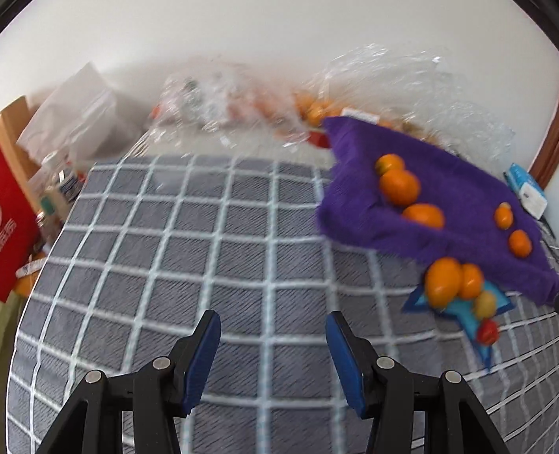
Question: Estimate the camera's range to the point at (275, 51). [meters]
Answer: 0.354 meters

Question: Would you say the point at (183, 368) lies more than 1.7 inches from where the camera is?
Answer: Yep

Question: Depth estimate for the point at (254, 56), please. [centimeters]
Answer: 36.0 centimeters

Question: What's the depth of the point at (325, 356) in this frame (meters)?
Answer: 0.128 meters

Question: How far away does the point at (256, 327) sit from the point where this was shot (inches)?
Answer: 5.5 inches

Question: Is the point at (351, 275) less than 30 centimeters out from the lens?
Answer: Yep

